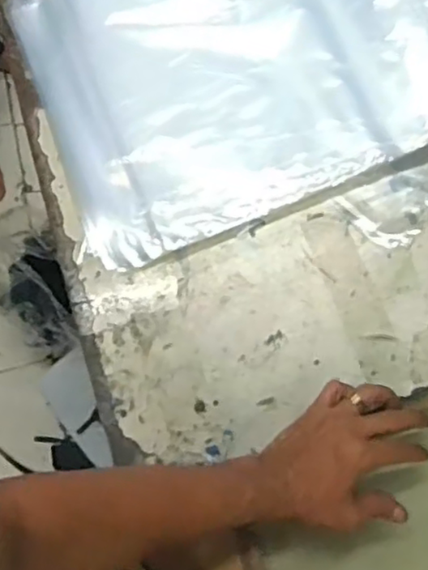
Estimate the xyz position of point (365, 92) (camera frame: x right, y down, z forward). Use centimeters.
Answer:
(16.6, -21.0, 65.9)

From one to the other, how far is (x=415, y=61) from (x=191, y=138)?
255 mm

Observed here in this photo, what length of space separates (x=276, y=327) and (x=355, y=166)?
0.610 ft

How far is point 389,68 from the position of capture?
2.150 feet

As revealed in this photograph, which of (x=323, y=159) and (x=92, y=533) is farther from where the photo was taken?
(x=323, y=159)

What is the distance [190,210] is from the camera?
2.091ft

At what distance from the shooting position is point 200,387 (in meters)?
0.61

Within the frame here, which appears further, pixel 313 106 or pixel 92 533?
pixel 313 106

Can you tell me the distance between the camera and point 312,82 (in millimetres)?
667

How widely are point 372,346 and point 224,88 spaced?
31.2 cm

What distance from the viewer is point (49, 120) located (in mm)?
686

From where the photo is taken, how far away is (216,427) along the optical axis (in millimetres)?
600

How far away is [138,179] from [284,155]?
155mm

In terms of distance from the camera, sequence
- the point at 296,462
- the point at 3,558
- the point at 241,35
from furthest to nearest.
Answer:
1. the point at 241,35
2. the point at 296,462
3. the point at 3,558

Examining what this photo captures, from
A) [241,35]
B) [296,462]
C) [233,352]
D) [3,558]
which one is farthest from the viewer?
[241,35]

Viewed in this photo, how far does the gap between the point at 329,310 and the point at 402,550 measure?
223 mm

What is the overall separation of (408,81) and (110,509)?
1.641ft

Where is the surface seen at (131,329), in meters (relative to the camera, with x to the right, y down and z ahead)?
(-0.079, 0.041, 0.629)

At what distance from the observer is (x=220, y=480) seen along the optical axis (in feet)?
1.65

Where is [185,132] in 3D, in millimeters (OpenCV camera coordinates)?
(-30, -163, 658)

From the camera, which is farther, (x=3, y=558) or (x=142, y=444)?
(x=142, y=444)

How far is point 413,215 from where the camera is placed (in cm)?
65.2

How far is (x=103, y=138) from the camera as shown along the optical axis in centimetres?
66.8
